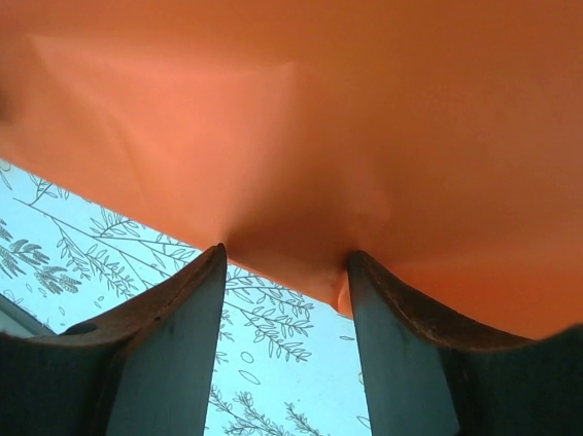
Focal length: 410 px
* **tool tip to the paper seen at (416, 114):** 67 mm
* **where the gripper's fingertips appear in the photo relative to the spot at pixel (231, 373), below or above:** above
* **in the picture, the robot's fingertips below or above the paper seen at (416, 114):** below
